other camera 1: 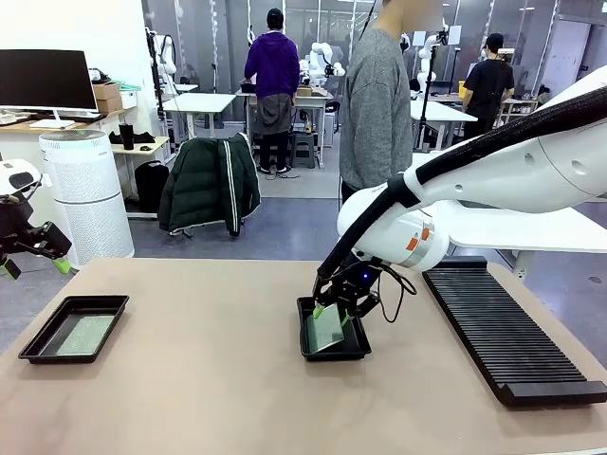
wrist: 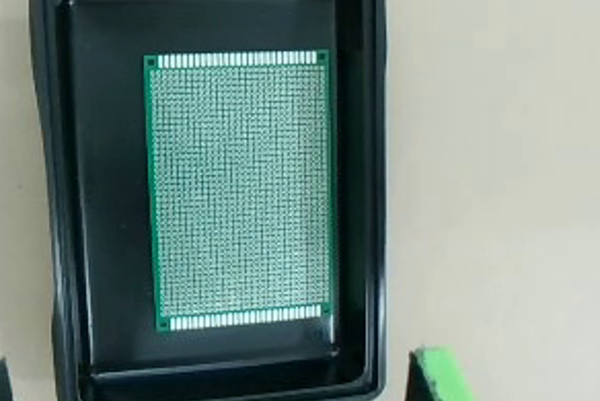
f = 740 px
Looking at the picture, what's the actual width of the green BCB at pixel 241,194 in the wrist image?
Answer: 0.079 m
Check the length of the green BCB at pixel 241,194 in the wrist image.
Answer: 0.119 m
